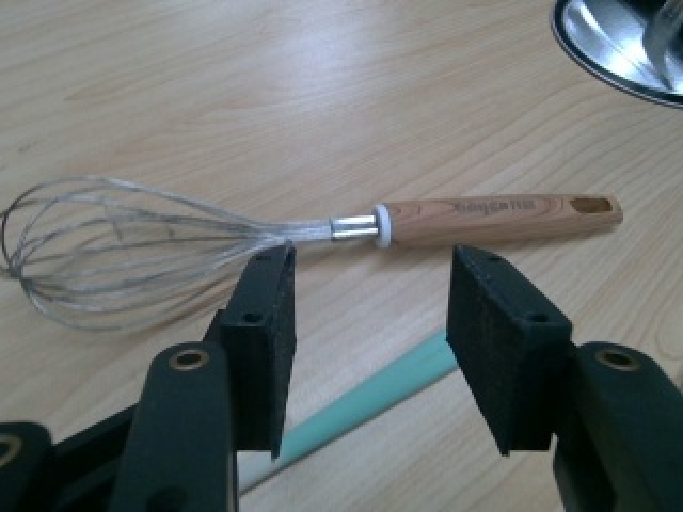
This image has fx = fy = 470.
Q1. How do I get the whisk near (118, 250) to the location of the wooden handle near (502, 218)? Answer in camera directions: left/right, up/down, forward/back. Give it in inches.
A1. 6.9 to the right, then 0.6 up, then 0.2 back

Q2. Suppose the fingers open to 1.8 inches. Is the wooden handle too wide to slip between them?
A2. No.

